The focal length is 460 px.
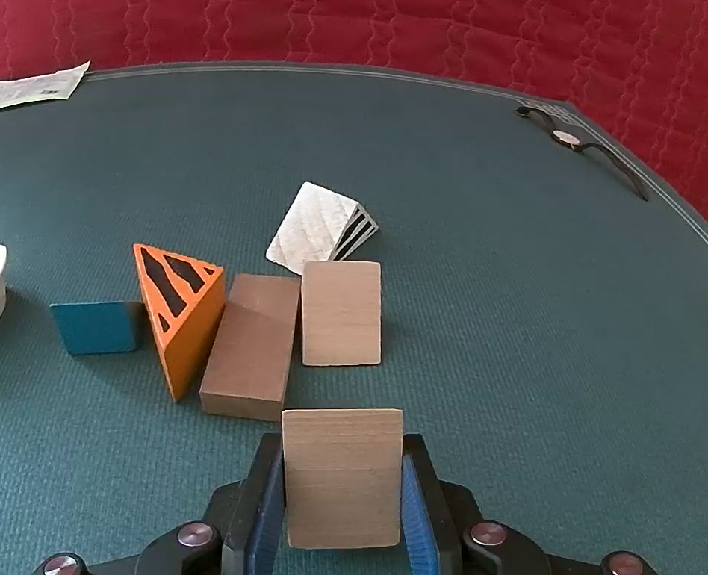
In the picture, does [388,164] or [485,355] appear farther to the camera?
[388,164]

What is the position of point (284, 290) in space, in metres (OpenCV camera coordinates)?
(-0.026, 0.001, 0.174)

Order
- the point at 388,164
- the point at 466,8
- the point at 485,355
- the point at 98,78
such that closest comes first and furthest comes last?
the point at 485,355, the point at 388,164, the point at 98,78, the point at 466,8

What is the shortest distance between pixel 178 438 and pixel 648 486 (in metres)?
0.173

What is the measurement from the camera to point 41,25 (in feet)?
1.314

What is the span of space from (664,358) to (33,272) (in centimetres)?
31.6

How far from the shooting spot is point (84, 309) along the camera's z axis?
140 mm

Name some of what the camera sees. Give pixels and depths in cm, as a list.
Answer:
- paper slip (25, 89): 37.7 cm
- lighter wooden block (343, 311): 16.9 cm
- wristwatch (571, 140): 41.3 cm
- small blue block (97, 326): 14.5 cm
- dark brown block (249, 346): 15.1 cm
- pale wooden block (343, 477): 10.5 cm

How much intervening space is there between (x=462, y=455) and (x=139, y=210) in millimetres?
200

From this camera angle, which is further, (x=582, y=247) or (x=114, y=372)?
(x=582, y=247)

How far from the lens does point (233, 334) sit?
15.4 cm

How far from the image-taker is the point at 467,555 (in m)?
0.072

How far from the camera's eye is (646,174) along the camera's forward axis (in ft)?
1.372

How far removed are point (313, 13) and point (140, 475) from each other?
1.706ft

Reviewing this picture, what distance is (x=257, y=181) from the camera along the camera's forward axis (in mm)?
265

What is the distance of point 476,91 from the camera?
1.666 ft

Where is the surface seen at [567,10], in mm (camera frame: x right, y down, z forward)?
(283, -378, 489)

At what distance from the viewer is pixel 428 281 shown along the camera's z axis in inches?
8.41
